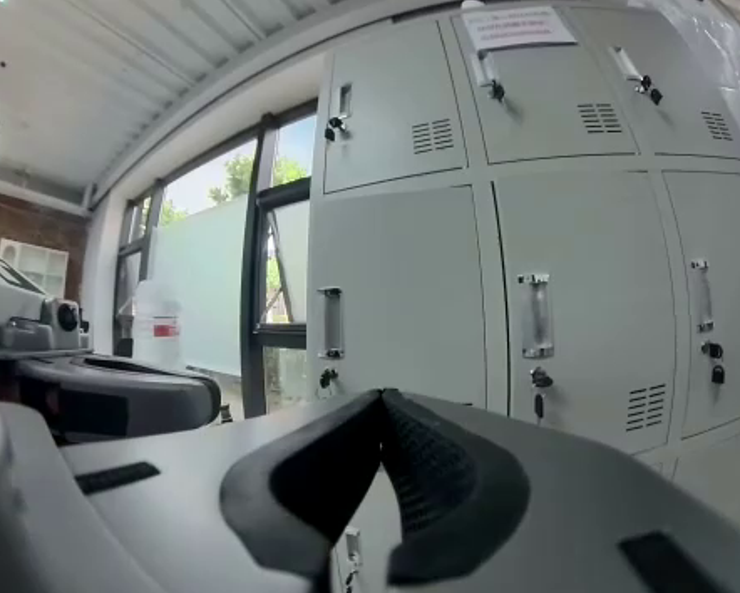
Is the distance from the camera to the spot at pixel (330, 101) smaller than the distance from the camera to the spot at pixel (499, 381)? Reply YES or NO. NO.
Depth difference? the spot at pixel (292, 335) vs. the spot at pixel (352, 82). It's 88.7 centimetres deeper.
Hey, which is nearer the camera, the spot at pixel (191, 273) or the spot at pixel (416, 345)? The spot at pixel (416, 345).
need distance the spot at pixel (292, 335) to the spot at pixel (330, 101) 111.7 centimetres
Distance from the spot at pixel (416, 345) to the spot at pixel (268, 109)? ~190.8 centimetres
